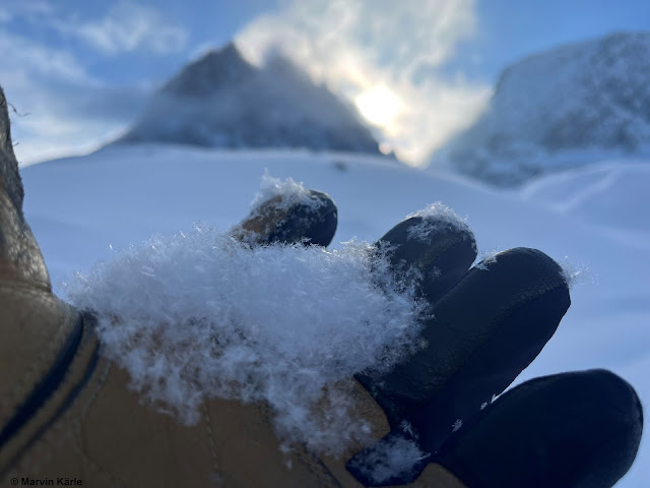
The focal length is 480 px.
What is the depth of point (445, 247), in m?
0.142
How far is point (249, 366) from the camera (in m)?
0.137
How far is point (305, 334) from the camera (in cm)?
13.7
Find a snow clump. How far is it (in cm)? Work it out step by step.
Location: (252, 325)
Endpoints: (69, 298), (416, 347)
Span in the image = √((416 - 69)² + (347 - 298)²) = 350 px
Real span ≈ 10.0 cm
Depth = focal length × real span / span in the image = 480 × 10.0 / 350 = 13.7 cm
